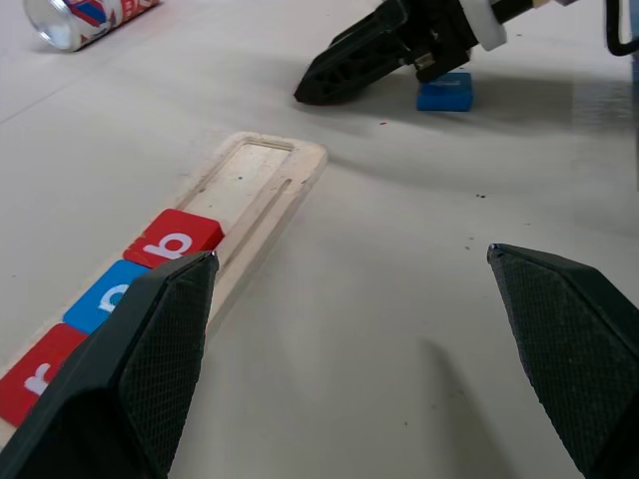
**In terms of depth, which comes first from the camera: the spot at (277, 198) or the blue square tile at pixel (446, 90)?**
the spot at (277, 198)

**How much distance separates the camera from the spot at (504, 191), in inches?**
6.8 inches

**how far past the spot at (389, 448) is the spot at (316, 341), depth-wise
I need it in inches.**
1.0 inches

**If I'm looking through this camera, how far away is the spot at (45, 47), in inches?**
14.4 inches

**How far into the scene is the spot at (571, 110), counting from the camera, in inches?**
8.3 inches

**Can you tell how far the spot at (581, 143) is from the camera, in inches?**
7.5 inches

